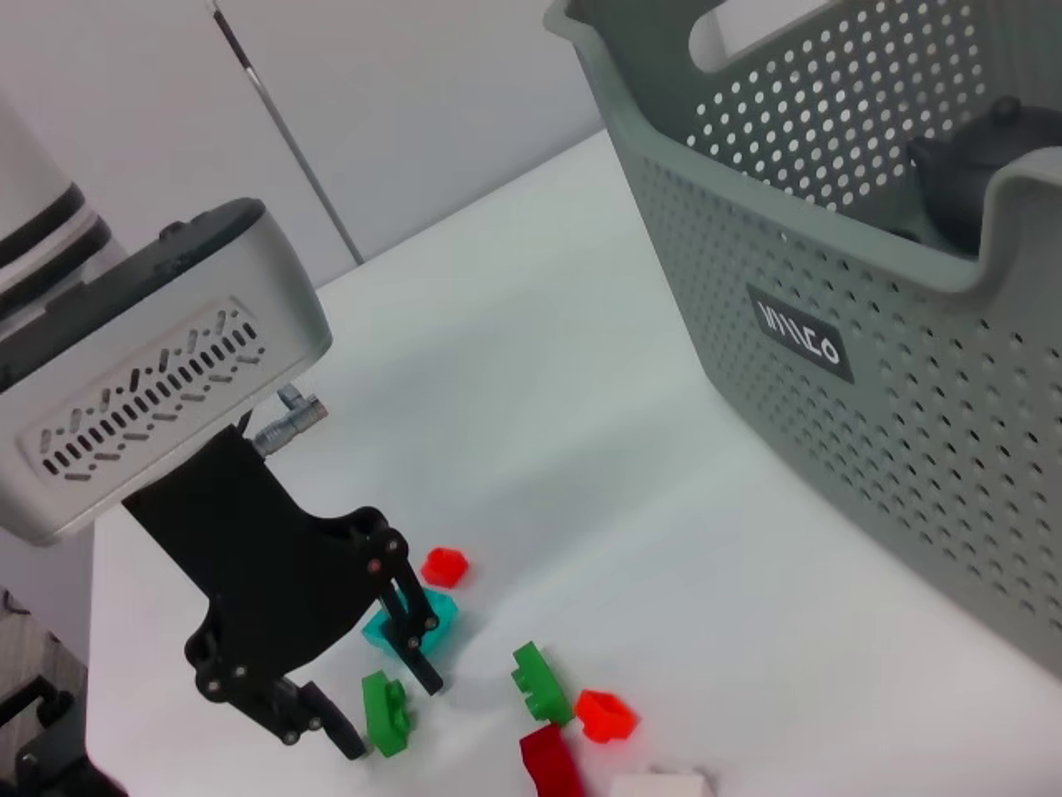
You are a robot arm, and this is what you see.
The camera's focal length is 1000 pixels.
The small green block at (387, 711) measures 1.7 cm across.
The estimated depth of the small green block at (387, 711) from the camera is 39.4 cm.
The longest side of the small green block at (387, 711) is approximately 3.3 cm.
